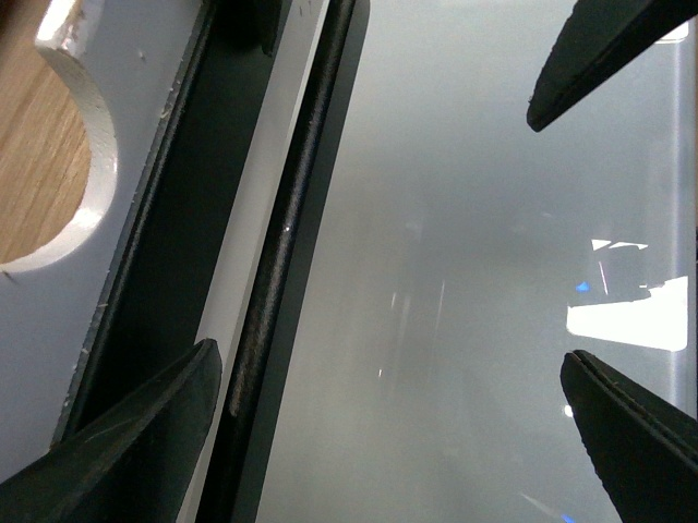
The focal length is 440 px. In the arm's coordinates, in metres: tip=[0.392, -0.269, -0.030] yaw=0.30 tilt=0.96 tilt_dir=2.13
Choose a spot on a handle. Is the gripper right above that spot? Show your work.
Handle: pixel (289, 241)
Where the gripper would land: (454, 409)
Error right in the picture ≈ -0.014 m
Error up in the picture ≈ 0.021 m
Picture right, in the arm's axes = (cos(yaw), sin(yaw)) = (cos(0.30), sin(0.30)) = (0.955, 0.296)
Picture up, in the arm's axes = (-sin(yaw), cos(yaw)) = (-0.296, 0.955)
Move = error right · picture right + error up · picture up = -0.014 · (0.955, 0.296) + 0.021 · (-0.296, 0.955) = (-0.020, 0.016) m
Goal = tip + move = (0.392, -0.269) + (-0.020, 0.016) = (0.372, -0.253) m
Length of the move = √((-0.020)² + 0.016²) = 0.026 m
Lined up (within 0.02 m)? 0.026 ≥ 0.02, so no
